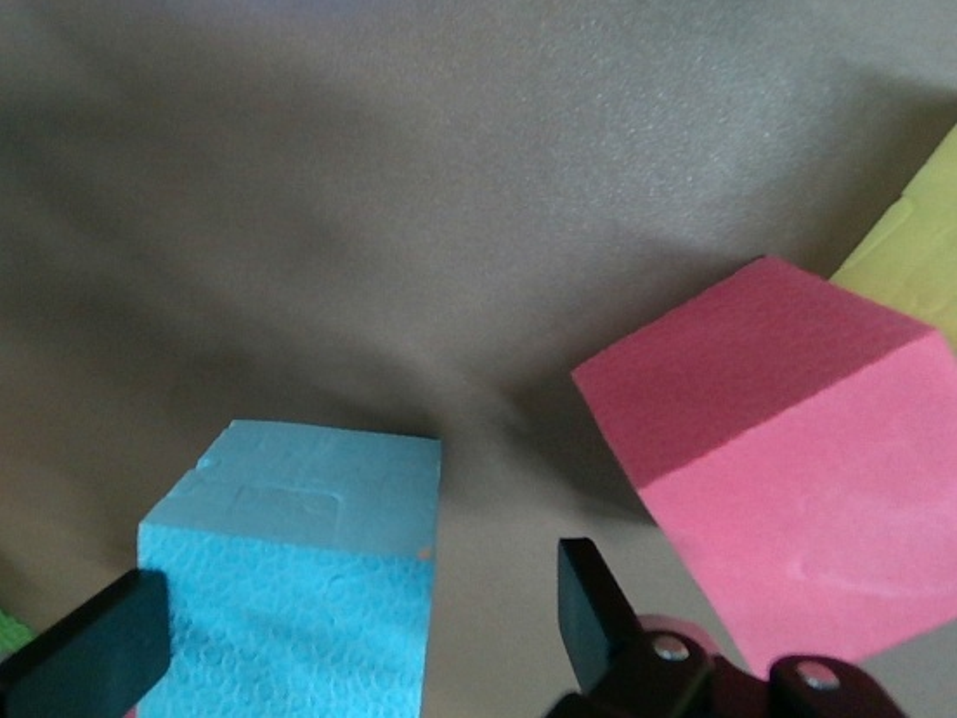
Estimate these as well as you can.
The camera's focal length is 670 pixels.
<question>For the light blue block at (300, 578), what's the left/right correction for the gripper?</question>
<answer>left 1.0 cm</answer>
